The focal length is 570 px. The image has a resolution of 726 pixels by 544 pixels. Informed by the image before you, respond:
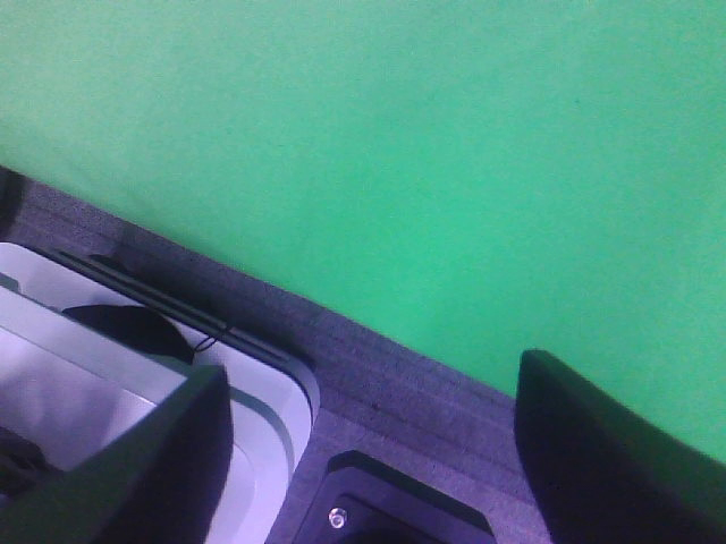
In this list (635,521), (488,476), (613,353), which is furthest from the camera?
(488,476)

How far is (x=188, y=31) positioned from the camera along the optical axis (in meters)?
0.334

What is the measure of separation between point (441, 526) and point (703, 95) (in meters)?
0.276

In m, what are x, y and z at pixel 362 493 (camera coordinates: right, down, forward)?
(0.000, 0.123, 0.288)

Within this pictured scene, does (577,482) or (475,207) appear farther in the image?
(475,207)

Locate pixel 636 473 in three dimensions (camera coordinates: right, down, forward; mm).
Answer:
(35, 29, 74)

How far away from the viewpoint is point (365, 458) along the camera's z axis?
30.3cm

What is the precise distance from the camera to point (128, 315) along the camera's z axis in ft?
2.249

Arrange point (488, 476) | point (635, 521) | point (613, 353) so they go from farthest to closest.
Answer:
point (488, 476) → point (613, 353) → point (635, 521)

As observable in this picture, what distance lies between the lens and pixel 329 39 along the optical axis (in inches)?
13.03

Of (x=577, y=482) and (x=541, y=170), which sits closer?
(x=577, y=482)

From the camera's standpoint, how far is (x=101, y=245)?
109.7 cm

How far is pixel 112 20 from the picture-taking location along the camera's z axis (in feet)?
1.100

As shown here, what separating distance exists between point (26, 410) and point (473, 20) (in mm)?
495

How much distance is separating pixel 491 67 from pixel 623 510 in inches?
11.44

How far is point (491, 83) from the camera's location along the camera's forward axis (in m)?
0.327

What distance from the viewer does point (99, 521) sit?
65 millimetres

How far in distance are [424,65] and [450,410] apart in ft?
2.835

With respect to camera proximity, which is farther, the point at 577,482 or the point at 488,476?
the point at 488,476

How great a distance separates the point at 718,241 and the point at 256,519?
1.426ft

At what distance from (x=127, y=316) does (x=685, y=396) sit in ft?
1.919

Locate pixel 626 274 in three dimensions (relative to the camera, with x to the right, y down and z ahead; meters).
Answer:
(0.148, 0.013, 0.320)

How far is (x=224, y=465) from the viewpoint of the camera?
0.113 m
